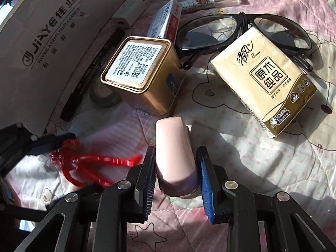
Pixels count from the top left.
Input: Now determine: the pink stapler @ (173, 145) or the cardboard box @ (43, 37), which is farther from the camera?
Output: cardboard box
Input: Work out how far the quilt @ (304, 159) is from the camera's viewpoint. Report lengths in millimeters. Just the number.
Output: 107
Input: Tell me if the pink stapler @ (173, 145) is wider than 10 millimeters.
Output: Yep.
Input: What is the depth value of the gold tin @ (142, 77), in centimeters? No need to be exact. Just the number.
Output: 12
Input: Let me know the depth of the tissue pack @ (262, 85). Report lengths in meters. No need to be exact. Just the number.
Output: 0.11
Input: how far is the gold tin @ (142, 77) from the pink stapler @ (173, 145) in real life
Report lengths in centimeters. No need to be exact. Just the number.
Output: 5
